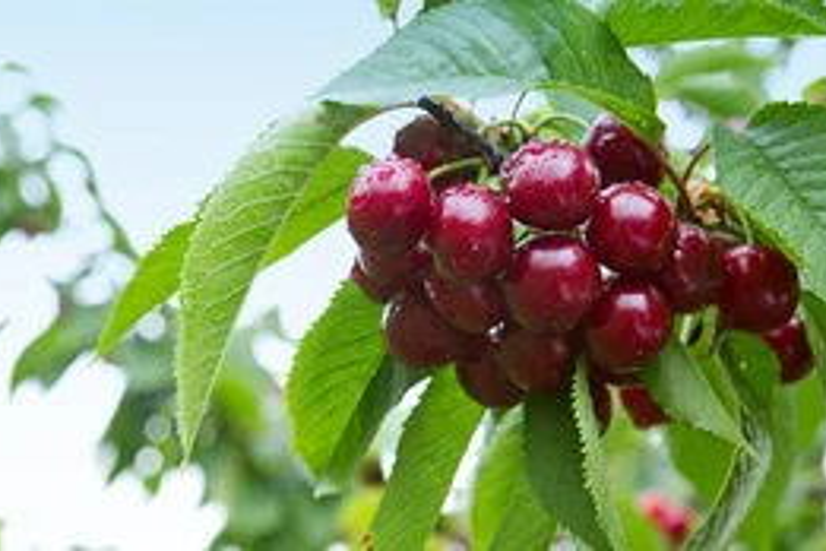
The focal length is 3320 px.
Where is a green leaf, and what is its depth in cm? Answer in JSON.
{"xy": [245, 242], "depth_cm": 75.8}
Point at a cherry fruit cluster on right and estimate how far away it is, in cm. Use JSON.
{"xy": [552, 267], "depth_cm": 79.7}
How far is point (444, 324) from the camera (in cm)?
82.4
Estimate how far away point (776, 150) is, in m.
0.791
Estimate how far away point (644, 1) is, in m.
0.799
